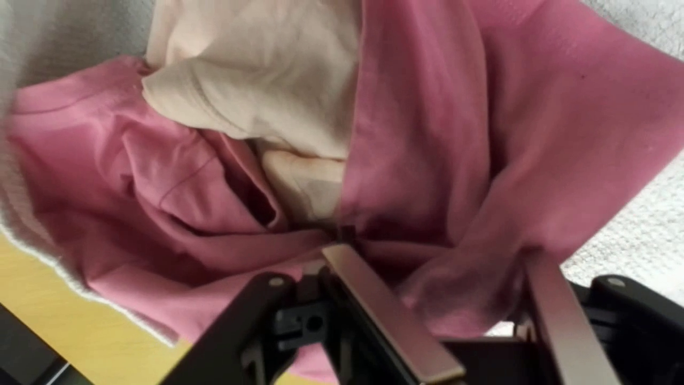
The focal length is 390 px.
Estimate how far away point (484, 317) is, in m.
0.132
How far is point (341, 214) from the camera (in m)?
0.172
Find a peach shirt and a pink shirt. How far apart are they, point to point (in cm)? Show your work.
Peach shirt: at (283, 70), depth ≈ 15.7 cm
Pink shirt: at (566, 133), depth ≈ 13.2 cm
Offset across the image ≈ 10.4 cm
Depth offset = 15.7 − 13.2 = 2.5 cm
Straight-line distance = √(offset across the image² + depth offset²) = √(10.4² + 2.5²) = 10.7 cm
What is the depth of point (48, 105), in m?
0.190
